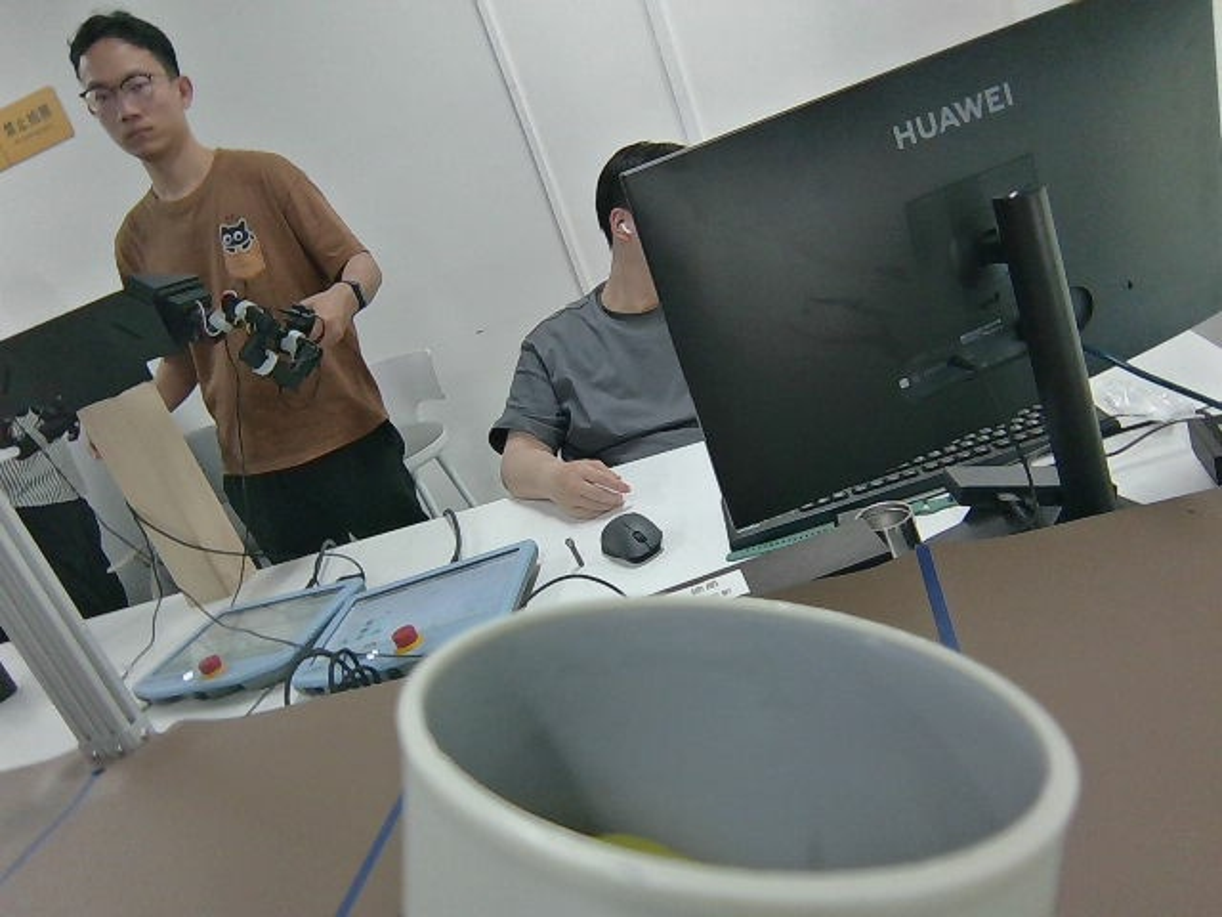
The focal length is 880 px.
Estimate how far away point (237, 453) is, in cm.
190.9
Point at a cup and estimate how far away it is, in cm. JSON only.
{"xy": [673, 755], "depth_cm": 15.9}
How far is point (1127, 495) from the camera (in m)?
0.84
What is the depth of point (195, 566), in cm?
157.4
